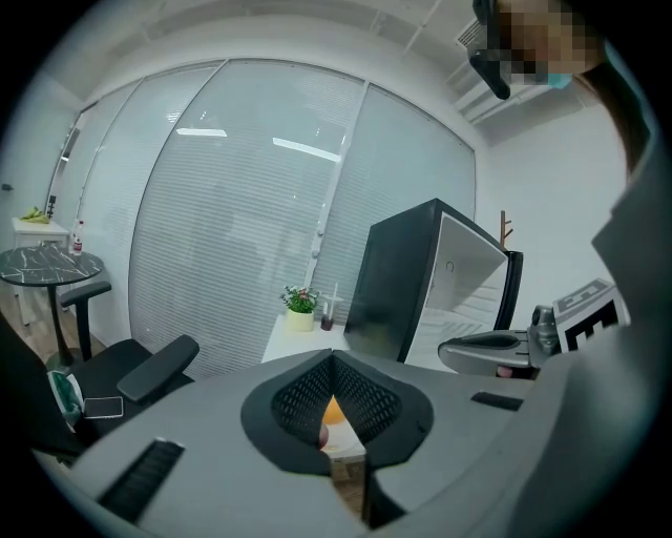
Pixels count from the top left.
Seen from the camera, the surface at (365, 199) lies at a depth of 77.6 cm.
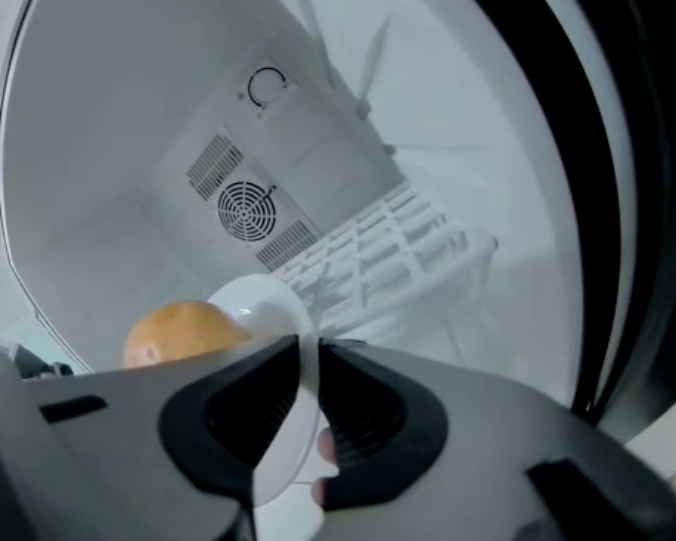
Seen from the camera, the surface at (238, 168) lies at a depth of 23.3 cm.
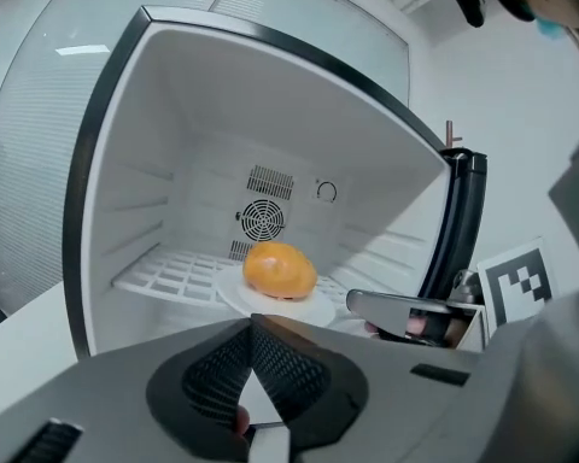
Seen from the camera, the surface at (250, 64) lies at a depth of 11.8 cm.
